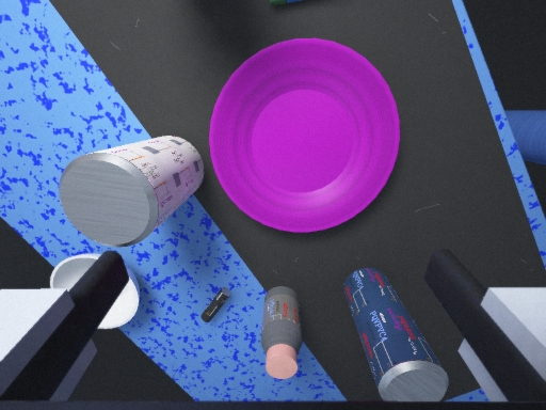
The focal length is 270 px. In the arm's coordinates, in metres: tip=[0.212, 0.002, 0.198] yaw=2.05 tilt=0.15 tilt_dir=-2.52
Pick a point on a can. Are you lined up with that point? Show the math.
Can: at (129, 188)
Where the gripper would land: (279, 163)
Error right in the picture ≈ -0.094 m
Error up in the picture ≈ 0.007 m (as if seen from straight overhead; perspective puts the point's pixel below the landing spot)
Picture right, in the arm's axes = (cos(yaw), sin(yaw)) = (cos(2.05), sin(2.05)) = (-0.461, 0.887)
Picture up, in the arm's axes = (-sin(yaw), cos(yaw)) = (-0.887, -0.461)
Move = error right * picture right + error up * picture up = -0.094 * (-0.461, 0.887) + 0.007 * (-0.887, -0.461) = (0.037, -0.087) m
Goal = tip + move = (0.212, 0.002) + (0.037, -0.087) = (0.249, -0.085) m
Distance to move = sqrt(0.037^2 + (-0.087)^2) = 0.095 m
Lined up (within 0.02 m)? 0.095 >= 0.02, so no
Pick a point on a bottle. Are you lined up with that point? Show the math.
Bottle: at (282, 332)
Where the gripper would land: (279, 163)
Error right in the picture ≈ 0.003 m
Error up in the picture ≈ -0.157 m
Picture right, in the arm's axes = (cos(yaw), sin(yaw)) = (cos(2.05), sin(2.05)) = (-0.461, 0.887)
Picture up, in the arm's axes = (-sin(yaw), cos(yaw)) = (-0.887, -0.461)
Move = error right * picture right + error up * picture up = 0.003 * (-0.461, 0.887) + (-0.157) * (-0.887, -0.461) = (0.138, 0.075) m
Goal = tip + move = (0.212, 0.002) + (0.138, 0.075) = (0.350, 0.077) m
Distance to move = sqrt(0.138^2 + 0.075^2) = 0.157 m
Lined up (within 0.02 m)? 0.157 >= 0.02, so no
